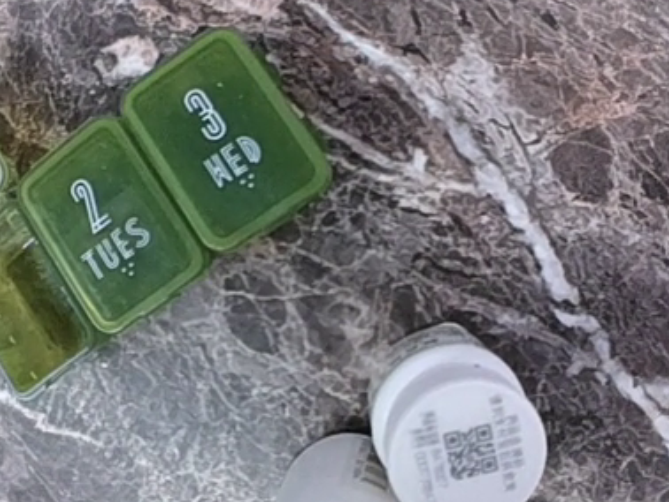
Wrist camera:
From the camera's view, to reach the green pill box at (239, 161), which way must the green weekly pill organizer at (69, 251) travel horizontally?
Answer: Right.
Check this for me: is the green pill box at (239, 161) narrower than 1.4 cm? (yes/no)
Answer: No.
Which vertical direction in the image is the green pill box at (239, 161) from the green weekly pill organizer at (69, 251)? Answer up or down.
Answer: Up.
